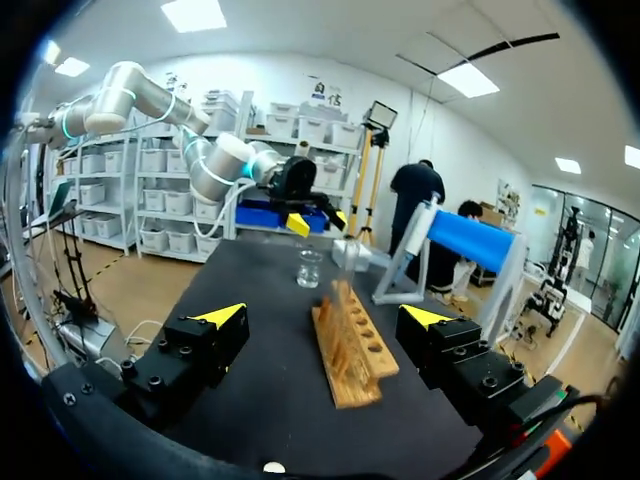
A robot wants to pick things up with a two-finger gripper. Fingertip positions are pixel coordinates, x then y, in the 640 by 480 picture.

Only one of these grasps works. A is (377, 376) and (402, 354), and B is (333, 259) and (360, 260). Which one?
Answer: B

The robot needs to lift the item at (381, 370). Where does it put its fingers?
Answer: [[335, 263], [364, 264]]

